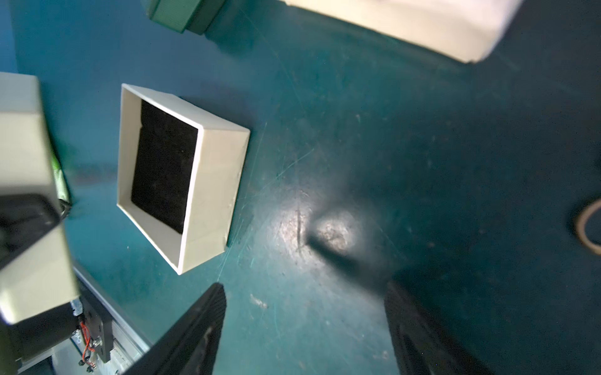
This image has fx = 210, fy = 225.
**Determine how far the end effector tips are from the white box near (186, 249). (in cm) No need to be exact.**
7 cm

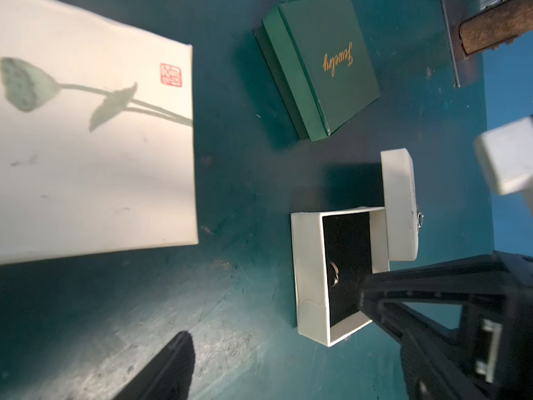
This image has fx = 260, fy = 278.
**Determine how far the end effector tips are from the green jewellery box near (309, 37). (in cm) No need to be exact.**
16 cm

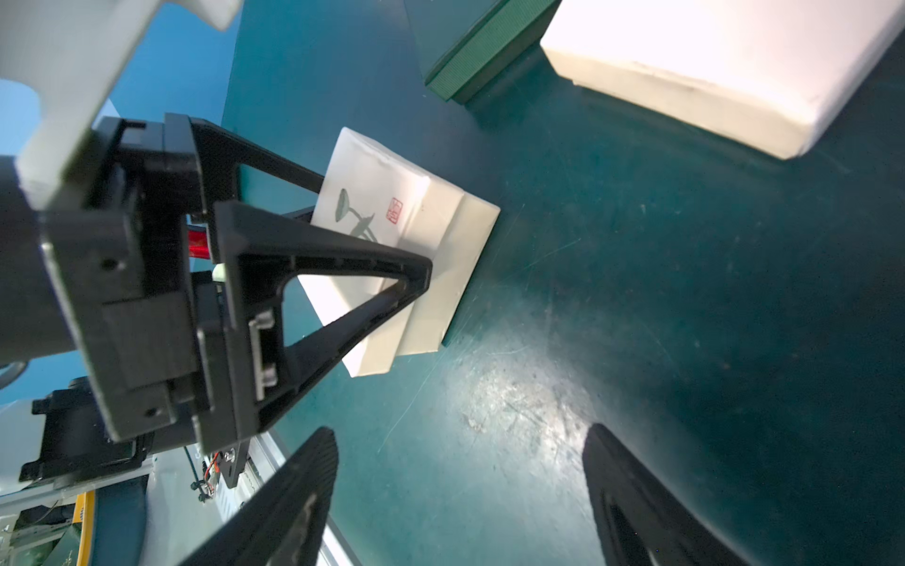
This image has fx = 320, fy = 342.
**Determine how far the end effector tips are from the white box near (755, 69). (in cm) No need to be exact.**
13 cm

